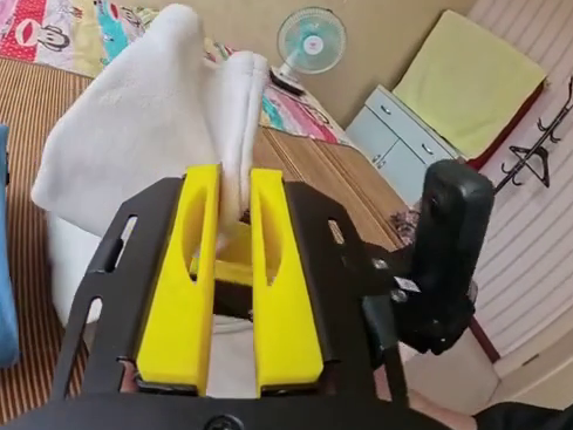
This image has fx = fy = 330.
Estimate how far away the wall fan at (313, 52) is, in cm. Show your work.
Real size ≈ 41.7 cm
Edge pixels: (278, 45), (342, 58)
Apparent size = sqrt((342 - 278)^2 + (58 - 45)^2) = 65 px
Distance from the camera = focal length * real size / apparent size = 330 * 41.7 / 65 = 211.7 cm
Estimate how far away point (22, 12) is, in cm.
106.5
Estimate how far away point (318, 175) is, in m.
1.37
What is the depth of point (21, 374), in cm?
34.1
